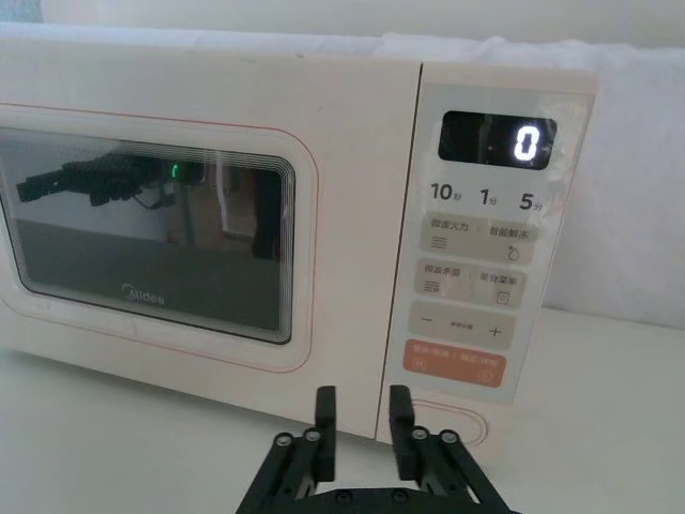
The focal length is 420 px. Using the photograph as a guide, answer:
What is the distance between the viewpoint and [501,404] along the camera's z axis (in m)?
0.253

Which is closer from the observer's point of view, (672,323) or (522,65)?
(522,65)

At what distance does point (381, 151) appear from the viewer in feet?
0.718

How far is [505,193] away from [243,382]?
0.695 ft

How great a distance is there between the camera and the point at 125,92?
24.1 cm

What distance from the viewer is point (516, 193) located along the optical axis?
0.210m

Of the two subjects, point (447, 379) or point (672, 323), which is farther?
point (672, 323)

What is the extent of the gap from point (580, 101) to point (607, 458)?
26.4 cm

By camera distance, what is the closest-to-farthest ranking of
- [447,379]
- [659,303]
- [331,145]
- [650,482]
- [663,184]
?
1. [331,145]
2. [447,379]
3. [650,482]
4. [663,184]
5. [659,303]

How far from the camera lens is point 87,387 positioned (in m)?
0.335

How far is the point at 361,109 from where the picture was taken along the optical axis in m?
0.214

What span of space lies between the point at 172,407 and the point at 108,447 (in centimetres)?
5.0

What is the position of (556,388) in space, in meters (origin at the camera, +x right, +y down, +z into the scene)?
(0.194, 0.116, 0.378)

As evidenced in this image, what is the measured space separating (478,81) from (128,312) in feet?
0.906

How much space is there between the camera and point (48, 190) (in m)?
0.283

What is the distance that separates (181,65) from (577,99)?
0.201m

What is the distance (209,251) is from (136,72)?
11.1 centimetres

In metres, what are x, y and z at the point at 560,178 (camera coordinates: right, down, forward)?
(0.106, -0.039, 0.203)

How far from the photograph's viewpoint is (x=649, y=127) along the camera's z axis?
0.425 meters

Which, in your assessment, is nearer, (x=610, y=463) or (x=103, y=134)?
(x=103, y=134)

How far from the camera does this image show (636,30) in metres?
0.466

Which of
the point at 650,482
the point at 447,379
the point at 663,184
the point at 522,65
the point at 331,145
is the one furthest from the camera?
the point at 663,184

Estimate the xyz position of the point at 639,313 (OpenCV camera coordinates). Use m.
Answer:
(0.353, 0.064, 0.495)
